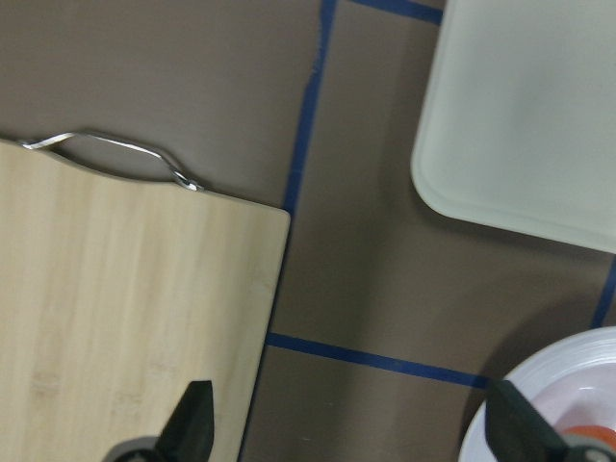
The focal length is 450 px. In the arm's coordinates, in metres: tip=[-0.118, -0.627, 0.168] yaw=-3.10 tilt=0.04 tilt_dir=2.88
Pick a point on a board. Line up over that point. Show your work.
Board: at (126, 318)
Spot straight below the gripper: (319, 281)
Gap right in the image ≈ -0.139 m
Gap up in the image ≈ -0.021 m
Image right, in the arm's axes = (cos(yaw), sin(yaw)) = (cos(-3.10), sin(-3.10)) = (-0.999, -0.042)
Image up, in the arm's axes = (-sin(yaw), cos(yaw)) = (0.042, -0.999)
Move = gap right * image right + gap up * image up = -0.139 * (-0.999, -0.042) + (-0.021) * (0.042, -0.999) = (0.138, 0.027) m
Goal = tip + move = (-0.118, -0.627) + (0.138, 0.027) = (0.020, -0.600) m
Length of the move = sqrt(0.138^2 + 0.027^2) = 0.141 m
Already lined up (within 0.02 m)? 0.141 >= 0.02, so no
